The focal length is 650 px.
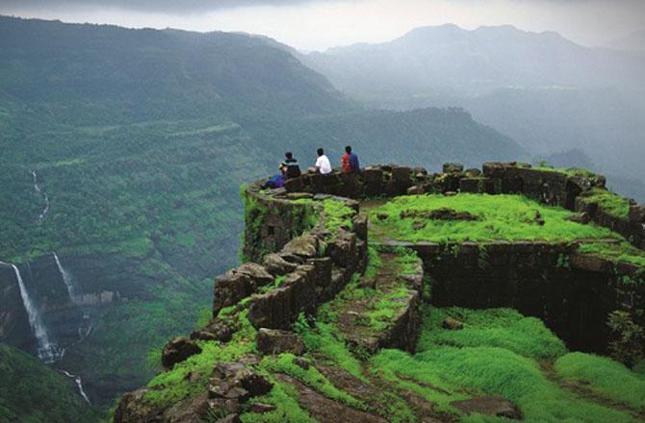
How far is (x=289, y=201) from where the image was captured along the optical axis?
16219mm

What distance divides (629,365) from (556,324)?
2.50m

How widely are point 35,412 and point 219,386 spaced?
200 ft

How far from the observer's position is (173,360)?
672 centimetres

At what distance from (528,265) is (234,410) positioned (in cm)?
1008

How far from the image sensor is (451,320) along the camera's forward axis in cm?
1216

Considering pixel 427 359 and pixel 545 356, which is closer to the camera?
pixel 427 359

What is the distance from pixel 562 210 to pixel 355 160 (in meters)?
6.52

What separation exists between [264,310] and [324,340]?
102 centimetres

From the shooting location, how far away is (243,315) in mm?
7793

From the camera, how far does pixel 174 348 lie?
6.74 meters

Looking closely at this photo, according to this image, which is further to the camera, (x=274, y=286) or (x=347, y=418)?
(x=274, y=286)

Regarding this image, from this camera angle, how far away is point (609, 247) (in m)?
13.8

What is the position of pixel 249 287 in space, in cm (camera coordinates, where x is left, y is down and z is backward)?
(96, 101, -852)

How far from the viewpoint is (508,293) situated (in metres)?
14.0

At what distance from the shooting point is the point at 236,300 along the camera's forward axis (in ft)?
27.2

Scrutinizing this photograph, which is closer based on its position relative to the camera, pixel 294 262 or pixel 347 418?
pixel 347 418

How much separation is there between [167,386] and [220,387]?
0.71 metres

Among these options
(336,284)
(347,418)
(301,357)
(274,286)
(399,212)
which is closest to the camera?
(347,418)

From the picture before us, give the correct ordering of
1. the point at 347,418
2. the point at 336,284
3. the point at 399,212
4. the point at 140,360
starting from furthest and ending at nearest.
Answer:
the point at 140,360 > the point at 399,212 > the point at 336,284 > the point at 347,418

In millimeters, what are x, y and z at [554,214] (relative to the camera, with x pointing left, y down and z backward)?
(-6129, 89, -17156)

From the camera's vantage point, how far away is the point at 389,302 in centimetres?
1010

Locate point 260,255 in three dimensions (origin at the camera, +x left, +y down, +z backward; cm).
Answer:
(162, 115, -1695)
